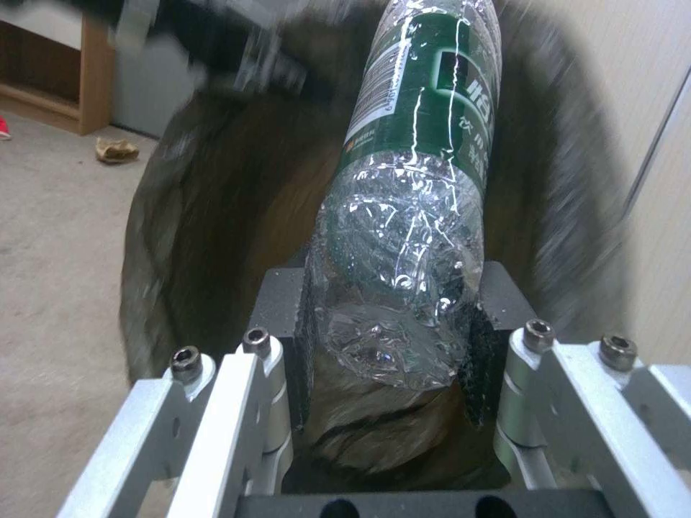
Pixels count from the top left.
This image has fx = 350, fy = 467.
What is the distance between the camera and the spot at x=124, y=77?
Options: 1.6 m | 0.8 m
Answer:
1.6 m
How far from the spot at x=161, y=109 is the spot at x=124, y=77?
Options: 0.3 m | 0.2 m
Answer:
0.2 m
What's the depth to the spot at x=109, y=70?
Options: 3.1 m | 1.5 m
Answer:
1.5 m
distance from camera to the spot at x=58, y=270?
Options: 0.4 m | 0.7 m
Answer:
0.7 m
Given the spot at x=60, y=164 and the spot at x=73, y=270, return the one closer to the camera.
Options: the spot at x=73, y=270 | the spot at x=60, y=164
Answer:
the spot at x=73, y=270
